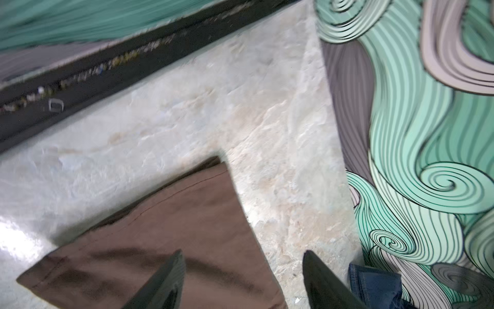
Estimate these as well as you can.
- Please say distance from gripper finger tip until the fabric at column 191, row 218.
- 0.168 m
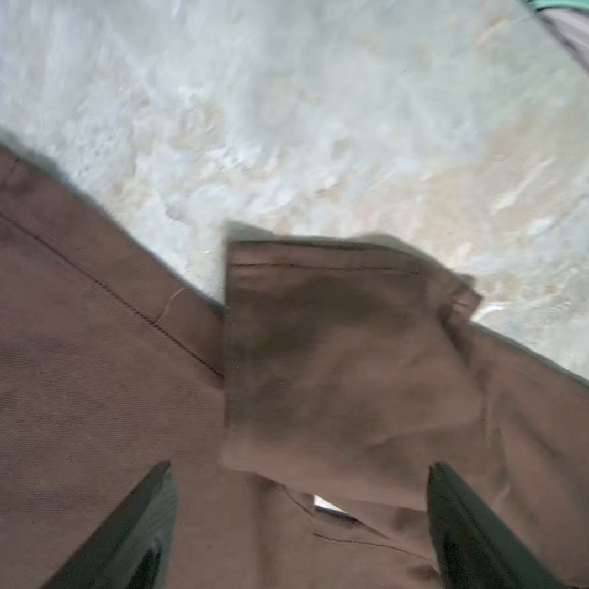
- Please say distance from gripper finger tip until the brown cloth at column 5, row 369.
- 0.187 m
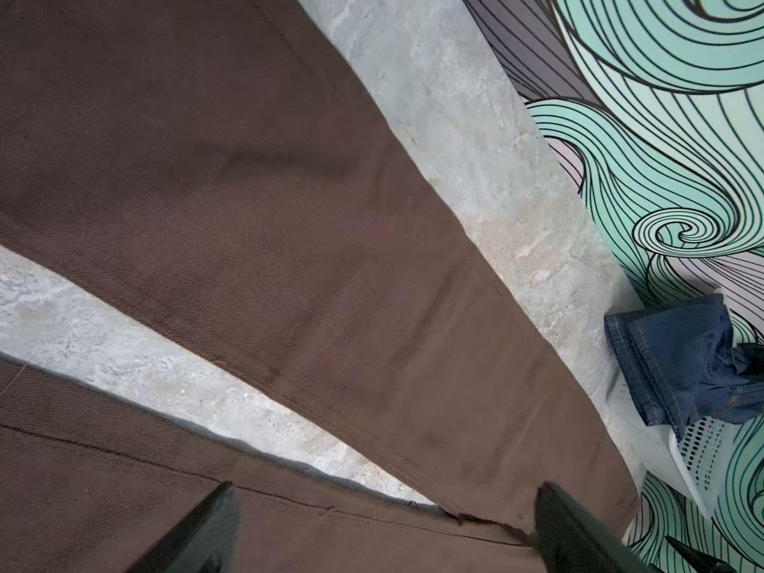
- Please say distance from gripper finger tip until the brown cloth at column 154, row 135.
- 0.221 m
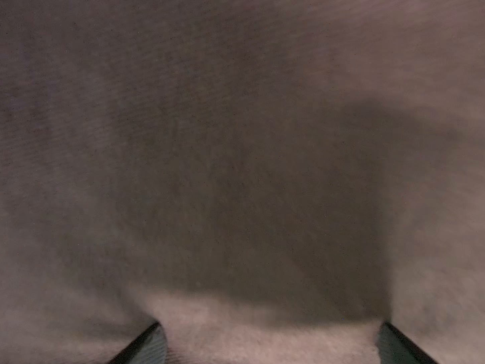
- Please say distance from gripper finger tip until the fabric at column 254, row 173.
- 0.064 m
